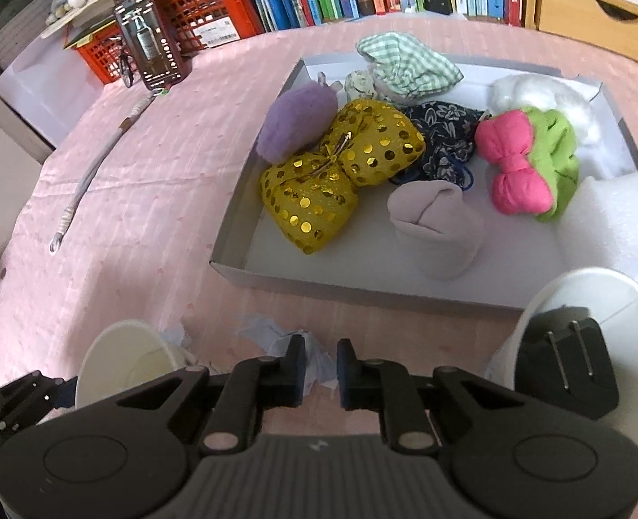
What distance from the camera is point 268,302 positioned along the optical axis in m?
0.215

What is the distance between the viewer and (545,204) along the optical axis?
0.524ft

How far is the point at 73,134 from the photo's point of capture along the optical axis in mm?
456

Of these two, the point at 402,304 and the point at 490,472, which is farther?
the point at 402,304

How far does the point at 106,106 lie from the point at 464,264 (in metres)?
0.604

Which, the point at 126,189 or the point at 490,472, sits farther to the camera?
the point at 126,189

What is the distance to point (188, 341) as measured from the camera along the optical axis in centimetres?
21.7

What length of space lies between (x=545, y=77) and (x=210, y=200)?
0.293 meters

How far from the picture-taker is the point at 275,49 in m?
0.369

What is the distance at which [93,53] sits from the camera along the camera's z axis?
0.435 meters

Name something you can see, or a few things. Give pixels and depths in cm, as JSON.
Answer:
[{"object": "gold sequin bow", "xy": [337, 176], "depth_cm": 19.8}, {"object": "purple pouch", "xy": [297, 122], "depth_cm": 20.2}, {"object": "mauve roll", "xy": [436, 230], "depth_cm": 16.3}, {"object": "white box", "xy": [234, 230], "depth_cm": 21.7}, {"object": "checked cloth", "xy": [405, 68], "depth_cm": 21.2}, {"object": "pink bow", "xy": [515, 167], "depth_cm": 16.6}]

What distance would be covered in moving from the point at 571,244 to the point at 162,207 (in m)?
0.324

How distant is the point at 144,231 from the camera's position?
27.9 centimetres

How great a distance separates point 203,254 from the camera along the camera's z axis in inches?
9.73

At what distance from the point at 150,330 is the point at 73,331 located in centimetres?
21.5

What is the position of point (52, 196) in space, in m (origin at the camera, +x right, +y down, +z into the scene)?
(-0.403, -0.097, 0.381)

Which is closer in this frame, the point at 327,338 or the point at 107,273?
the point at 327,338

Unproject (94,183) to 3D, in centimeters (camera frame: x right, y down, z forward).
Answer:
(-28.7, -9.9, 34.9)
